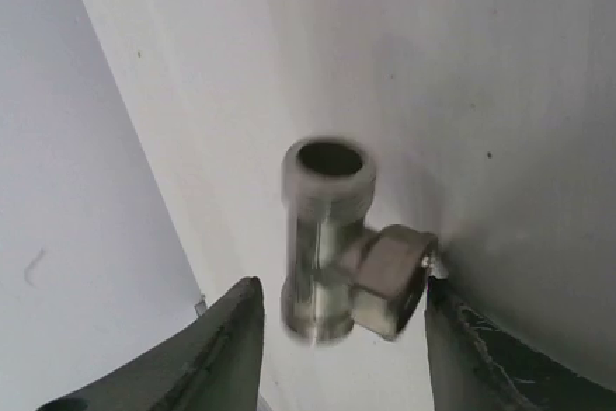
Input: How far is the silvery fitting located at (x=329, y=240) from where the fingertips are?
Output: Around 0.031 metres, I'd say.
